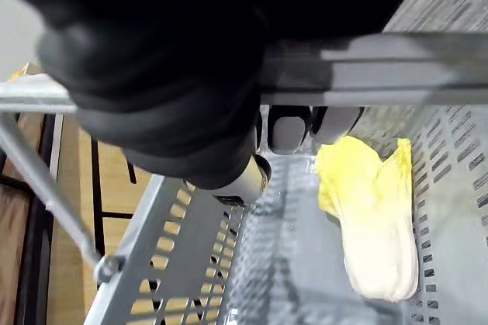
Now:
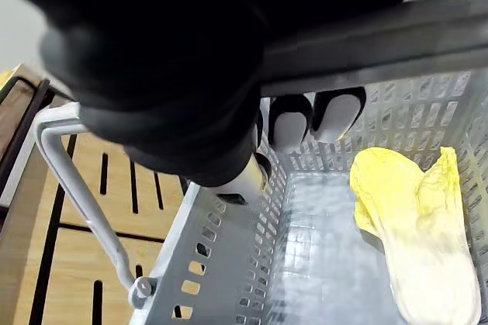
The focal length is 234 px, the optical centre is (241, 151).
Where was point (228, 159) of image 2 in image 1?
on the gripper
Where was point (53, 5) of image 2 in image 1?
on the gripper
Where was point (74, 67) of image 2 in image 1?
on the gripper
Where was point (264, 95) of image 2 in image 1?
on the gripper
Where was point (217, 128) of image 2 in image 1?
on the gripper
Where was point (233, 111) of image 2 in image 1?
on the gripper
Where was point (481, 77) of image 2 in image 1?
out of view
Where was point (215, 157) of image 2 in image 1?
on the gripper
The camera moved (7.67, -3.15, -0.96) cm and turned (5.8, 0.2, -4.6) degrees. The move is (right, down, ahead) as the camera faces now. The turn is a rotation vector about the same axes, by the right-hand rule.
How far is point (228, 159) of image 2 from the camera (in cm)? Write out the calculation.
Match in image 1: it moves with the camera, so can't triangulate
Estimated depth ≈ 7.3 cm
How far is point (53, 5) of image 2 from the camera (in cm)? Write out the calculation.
Match in image 1: it moves with the camera, so can't triangulate
Estimated depth ≈ 3.8 cm
